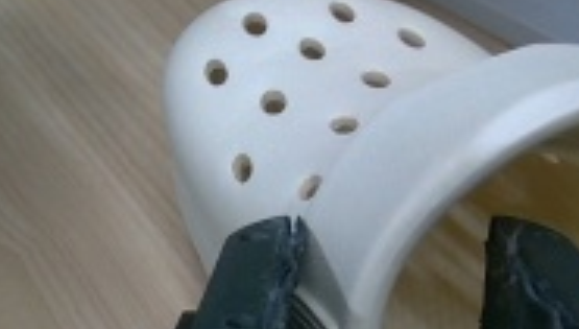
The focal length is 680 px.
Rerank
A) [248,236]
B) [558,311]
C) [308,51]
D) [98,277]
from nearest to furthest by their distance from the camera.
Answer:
[558,311] < [248,236] < [308,51] < [98,277]

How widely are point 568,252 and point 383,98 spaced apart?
86mm

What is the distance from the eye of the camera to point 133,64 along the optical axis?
29.9cm

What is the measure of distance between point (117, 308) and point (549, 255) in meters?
0.166

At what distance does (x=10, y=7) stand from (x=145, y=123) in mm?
121

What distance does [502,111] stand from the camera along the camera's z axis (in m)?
0.087

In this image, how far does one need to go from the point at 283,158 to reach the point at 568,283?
0.088 m

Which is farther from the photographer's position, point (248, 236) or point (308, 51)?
point (308, 51)

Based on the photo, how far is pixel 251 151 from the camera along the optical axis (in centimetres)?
16.4

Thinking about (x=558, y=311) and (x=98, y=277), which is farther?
(x=98, y=277)

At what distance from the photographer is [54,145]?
0.278 m

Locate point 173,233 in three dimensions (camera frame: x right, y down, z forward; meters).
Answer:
(-0.039, 0.024, 0.236)

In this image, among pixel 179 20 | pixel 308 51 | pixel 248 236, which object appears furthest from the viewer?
pixel 179 20

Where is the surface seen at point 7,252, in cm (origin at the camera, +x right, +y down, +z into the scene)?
(-10.0, 3.2, 24.8)

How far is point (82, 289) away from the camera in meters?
0.230

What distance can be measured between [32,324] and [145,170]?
0.221ft

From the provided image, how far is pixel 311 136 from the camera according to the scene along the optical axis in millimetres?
162

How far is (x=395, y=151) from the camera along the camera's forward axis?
9.7cm

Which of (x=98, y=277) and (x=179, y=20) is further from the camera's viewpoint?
(x=179, y=20)

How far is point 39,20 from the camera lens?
33.4cm

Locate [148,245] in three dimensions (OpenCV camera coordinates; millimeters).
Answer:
(-48, 28, 235)

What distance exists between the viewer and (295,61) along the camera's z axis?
0.598 feet

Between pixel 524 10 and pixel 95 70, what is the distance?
0.177m
